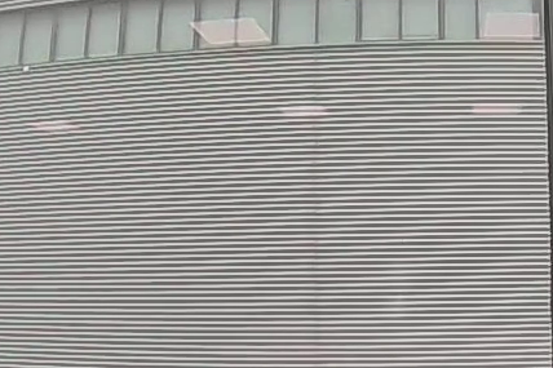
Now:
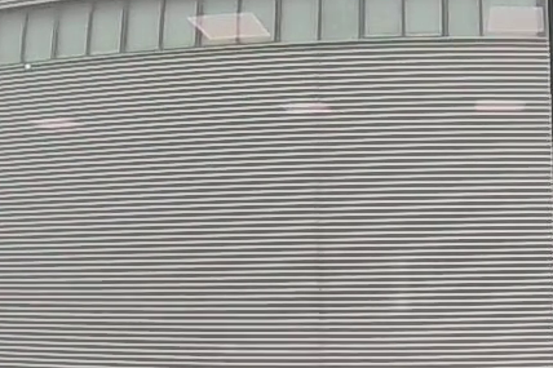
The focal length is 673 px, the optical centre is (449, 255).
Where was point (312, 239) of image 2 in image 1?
[326, 241]
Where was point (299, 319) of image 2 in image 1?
[314, 315]
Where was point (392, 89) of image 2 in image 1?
[399, 103]
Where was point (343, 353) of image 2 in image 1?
[355, 345]
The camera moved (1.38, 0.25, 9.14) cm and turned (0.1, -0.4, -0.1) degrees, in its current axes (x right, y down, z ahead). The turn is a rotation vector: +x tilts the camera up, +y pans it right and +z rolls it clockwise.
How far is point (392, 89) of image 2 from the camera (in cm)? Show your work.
Same point in image 1: (399, 103)
Lens distortion: small
Without the rotation = (399, 103) rotated by (-0.1, 0.4, 0.1) degrees = (404, 104)
Disparity in y = 104 − 89 = 15 px
Pixels from centre = 104 − 255 = -151 px
Depth = (focal length × move down − pixels from centre × move ahead) / disparity = (673 × 0.25 − (-151) × 9.14) / 15 = (168.25 − (-1380.14)) / 15 = 1548.39 / 15 = 103.2 cm
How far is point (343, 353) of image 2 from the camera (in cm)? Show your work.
Same point in image 1: (355, 345)
Lens distortion: small
Without the rotation = (355, 345) rotated by (-0.1, 0.4, 0.1) degrees = (360, 346)
Disparity in x = 360 − 343 = 17 px
Pixels from centre = 360 − 449 = -89 px
Depth = (focal length × move right − pixels from centre × move ahead) / disparity = (673 × 1.38 − (-89) × 9.14) / 17 = (928.74 − (-813.46)) / 17 = 1742.2 / 17 = 102.5 cm
